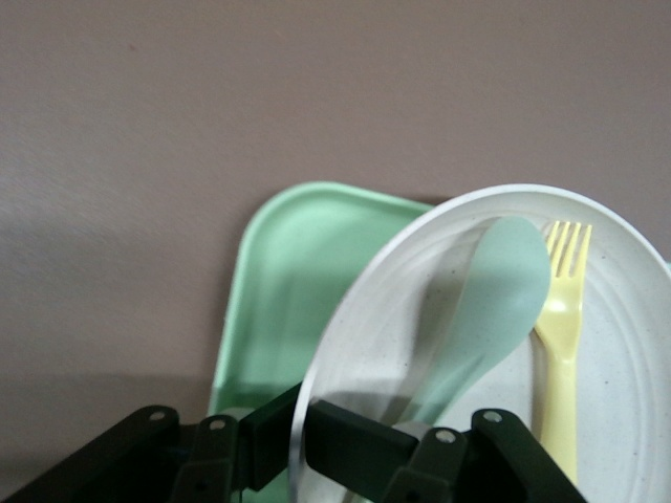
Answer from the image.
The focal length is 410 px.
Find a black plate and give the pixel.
I can't tell, because I don't see any black plate.
Find the smooth grey-green spoon and give the pixel.
x=488, y=315
Say the depth of the point at x=226, y=38.
The camera is 167 mm from the point at x=226, y=38.
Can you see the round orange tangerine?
No
Range to the point at x=333, y=340?
That's 135 mm.
Work out how far the matte round plate at x=619, y=420 is from the point at x=582, y=59.
About 177 mm, straight-line.
